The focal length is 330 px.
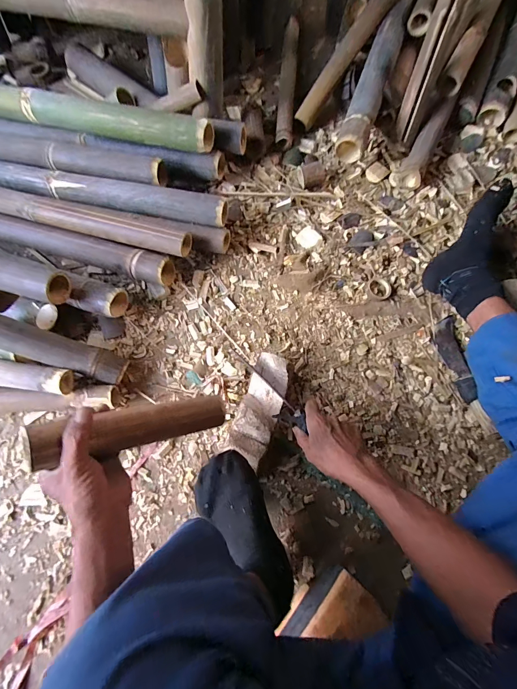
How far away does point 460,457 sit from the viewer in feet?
1.967

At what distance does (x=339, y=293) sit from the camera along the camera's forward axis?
0.696m

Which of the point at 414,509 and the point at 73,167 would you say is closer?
the point at 414,509

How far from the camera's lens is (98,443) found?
386mm

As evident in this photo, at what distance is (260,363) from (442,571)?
1.276ft

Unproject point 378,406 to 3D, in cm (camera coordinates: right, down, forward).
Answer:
(23.1, 11.9, 63.6)

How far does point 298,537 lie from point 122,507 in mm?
332

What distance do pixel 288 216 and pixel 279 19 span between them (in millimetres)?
641

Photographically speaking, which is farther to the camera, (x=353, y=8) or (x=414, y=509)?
(x=353, y=8)

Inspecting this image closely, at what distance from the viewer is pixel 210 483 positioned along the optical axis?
19.82 inches

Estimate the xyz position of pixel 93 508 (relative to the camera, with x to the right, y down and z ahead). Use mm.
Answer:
(-178, 176, 355)

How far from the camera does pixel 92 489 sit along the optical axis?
0.360 m

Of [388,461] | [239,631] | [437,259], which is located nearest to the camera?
[239,631]

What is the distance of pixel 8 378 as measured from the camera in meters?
0.590

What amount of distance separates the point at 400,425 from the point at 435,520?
257 millimetres

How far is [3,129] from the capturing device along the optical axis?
745mm

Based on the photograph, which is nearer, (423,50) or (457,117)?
(423,50)

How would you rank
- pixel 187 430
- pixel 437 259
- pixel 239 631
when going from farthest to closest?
pixel 437 259 → pixel 187 430 → pixel 239 631

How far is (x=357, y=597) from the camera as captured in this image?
455 mm

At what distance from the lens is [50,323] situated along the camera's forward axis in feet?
2.154

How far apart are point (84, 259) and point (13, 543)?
542 millimetres

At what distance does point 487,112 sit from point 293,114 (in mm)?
479

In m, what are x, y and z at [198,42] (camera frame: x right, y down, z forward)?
(-0.120, -0.601, 0.655)
